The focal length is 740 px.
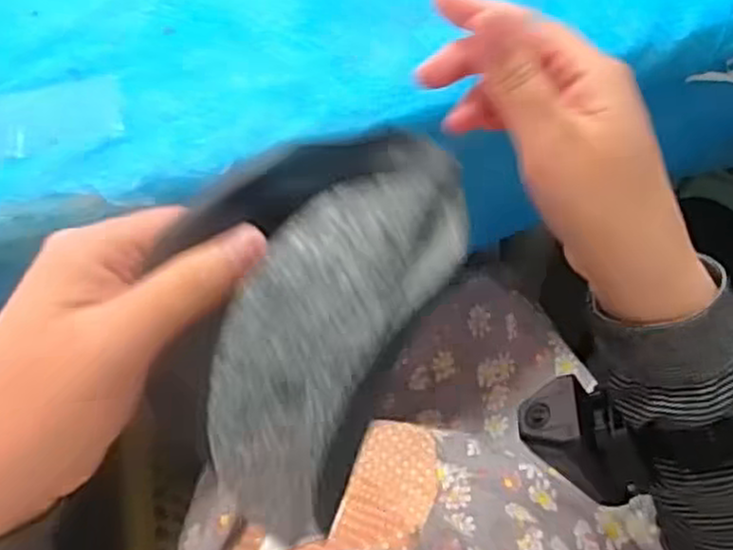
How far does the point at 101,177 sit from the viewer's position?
0.44m

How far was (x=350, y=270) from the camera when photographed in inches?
10.19

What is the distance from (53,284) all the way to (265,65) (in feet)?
0.72

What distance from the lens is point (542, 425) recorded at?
0.33m

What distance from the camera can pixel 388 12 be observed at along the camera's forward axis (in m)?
0.45

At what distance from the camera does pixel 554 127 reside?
0.26 meters

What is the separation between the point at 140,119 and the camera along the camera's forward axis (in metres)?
0.45

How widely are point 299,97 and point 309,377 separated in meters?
0.23

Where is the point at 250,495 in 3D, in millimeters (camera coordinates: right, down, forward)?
(-33, 68, 268)

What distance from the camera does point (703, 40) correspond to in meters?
0.42

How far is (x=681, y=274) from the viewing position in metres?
0.28

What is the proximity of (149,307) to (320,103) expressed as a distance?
0.666 feet

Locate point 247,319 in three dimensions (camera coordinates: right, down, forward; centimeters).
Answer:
(-3.5, 1.1, 25.5)

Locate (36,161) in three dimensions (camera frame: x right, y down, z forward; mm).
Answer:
(-178, -68, 450)

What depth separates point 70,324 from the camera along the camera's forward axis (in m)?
0.27

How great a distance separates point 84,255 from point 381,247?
0.10m
